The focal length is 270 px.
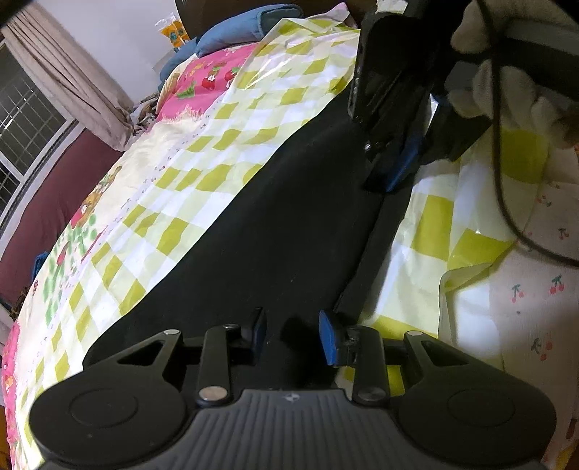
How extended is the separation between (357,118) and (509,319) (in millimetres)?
161

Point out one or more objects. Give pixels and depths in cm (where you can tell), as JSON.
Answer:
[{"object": "blue pillow", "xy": [238, 32], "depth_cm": 56.2}, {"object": "barred window", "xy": [25, 115]}, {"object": "yellow-and-white checked plastic sheet", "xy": [216, 152], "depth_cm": 45.9}, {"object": "black cable", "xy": [497, 173]}, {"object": "beige curtain", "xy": [72, 83]}, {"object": "black pants", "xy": [274, 231], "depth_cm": 20.2}]

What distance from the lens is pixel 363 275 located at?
7.15 inches

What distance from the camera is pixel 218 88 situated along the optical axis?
2.124 feet

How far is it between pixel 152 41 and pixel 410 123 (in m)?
2.344

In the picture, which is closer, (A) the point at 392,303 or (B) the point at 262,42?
(A) the point at 392,303

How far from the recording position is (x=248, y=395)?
0.197ft

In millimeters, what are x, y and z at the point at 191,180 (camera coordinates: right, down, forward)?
(-174, -125, 436)

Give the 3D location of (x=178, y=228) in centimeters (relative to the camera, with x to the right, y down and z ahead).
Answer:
(-15.9, -3.3, 35.5)

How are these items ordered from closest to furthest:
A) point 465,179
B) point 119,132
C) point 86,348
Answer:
1. point 465,179
2. point 86,348
3. point 119,132

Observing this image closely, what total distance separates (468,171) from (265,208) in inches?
6.73

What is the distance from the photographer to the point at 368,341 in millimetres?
91

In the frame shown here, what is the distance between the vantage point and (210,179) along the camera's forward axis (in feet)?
1.286

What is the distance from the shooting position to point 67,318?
39.7cm

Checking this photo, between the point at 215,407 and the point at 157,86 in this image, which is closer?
the point at 215,407

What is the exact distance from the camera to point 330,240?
18.9 centimetres

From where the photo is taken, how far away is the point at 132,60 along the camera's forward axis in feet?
4.799

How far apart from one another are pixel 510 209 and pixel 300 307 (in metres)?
0.164
